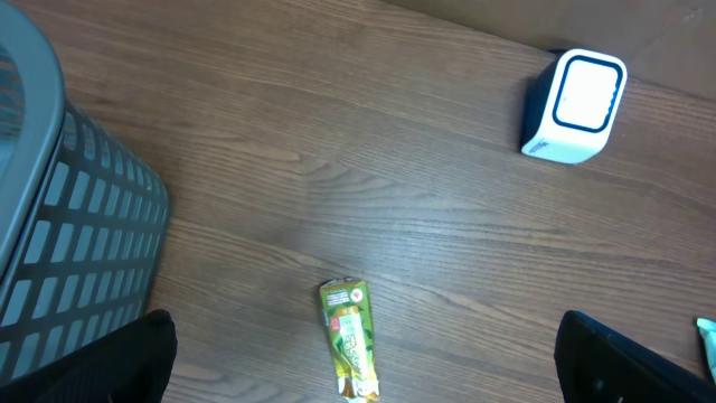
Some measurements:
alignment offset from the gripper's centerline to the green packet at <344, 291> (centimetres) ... 1.9 left; 20.2 down
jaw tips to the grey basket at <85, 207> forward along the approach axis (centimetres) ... 15.5
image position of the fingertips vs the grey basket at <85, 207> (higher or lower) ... lower
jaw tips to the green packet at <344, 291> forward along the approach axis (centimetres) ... 25.9
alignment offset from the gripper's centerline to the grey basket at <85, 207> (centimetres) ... 19.3 left; 4.2 down
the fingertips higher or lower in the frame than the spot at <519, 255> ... lower
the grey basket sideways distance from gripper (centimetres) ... 19.3 left
